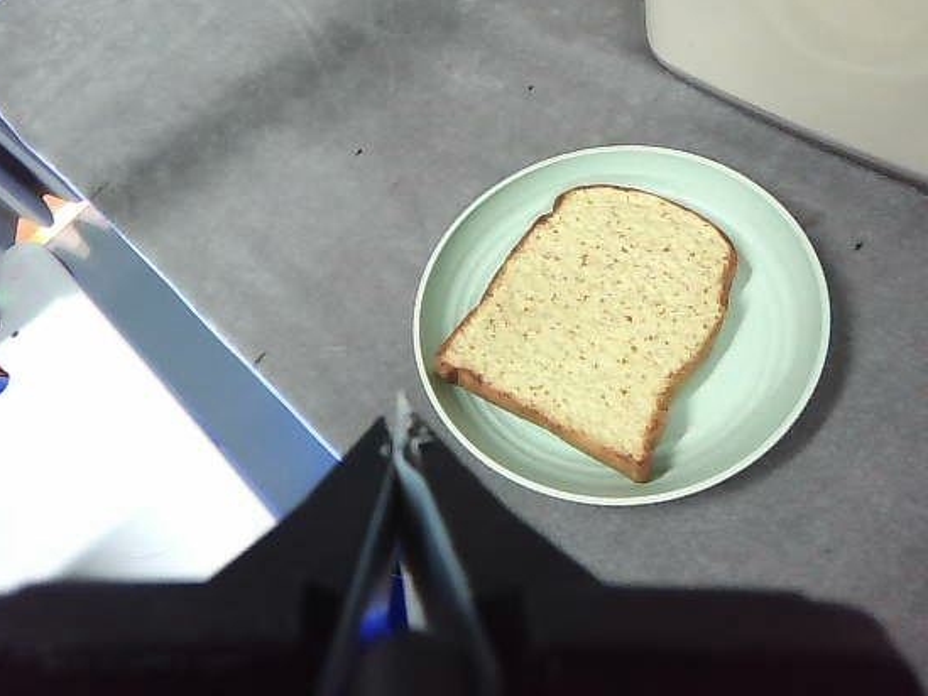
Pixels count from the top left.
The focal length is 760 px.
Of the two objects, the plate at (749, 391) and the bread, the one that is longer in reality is the plate.
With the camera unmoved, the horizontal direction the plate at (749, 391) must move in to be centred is left.
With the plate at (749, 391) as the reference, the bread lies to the left in the picture.
